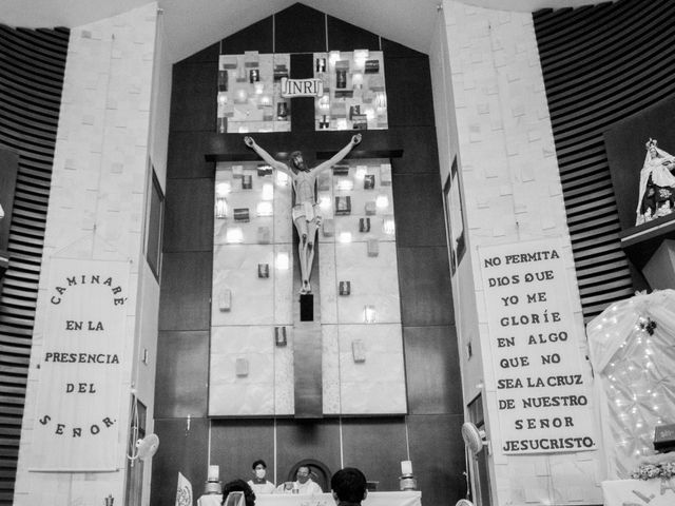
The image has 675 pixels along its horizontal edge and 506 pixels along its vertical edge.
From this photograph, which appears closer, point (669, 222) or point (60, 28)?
point (669, 222)

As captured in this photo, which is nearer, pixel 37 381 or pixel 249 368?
pixel 37 381

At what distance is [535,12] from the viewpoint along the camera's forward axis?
27.5ft

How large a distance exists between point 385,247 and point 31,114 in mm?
4156

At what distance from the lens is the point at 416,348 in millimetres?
8305

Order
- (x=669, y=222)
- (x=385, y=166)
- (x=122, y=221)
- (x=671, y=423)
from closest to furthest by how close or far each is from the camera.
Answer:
(x=671, y=423)
(x=669, y=222)
(x=122, y=221)
(x=385, y=166)

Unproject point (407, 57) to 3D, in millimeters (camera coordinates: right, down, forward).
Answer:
(936, -2612, 9820)

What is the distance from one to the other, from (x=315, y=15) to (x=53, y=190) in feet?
14.8

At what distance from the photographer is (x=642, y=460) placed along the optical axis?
4613 mm

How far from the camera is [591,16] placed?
26.2 feet

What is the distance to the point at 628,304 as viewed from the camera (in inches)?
227

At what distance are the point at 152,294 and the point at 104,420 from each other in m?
1.84

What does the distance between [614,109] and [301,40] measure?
4.34 metres

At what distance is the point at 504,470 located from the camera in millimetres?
6469

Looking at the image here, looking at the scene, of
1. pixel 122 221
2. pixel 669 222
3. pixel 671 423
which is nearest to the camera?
pixel 671 423

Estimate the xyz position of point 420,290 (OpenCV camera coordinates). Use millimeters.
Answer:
(966, 437, 8586)

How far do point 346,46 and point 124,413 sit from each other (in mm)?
5671

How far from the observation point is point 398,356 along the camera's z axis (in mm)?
8234

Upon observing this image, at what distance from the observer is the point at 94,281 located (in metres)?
7.04

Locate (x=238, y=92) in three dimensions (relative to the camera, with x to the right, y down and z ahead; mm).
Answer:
(-1274, -2077, 9500)

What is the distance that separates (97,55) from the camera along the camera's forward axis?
8203 mm

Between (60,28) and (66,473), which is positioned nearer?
(66,473)

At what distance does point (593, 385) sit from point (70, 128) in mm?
5738
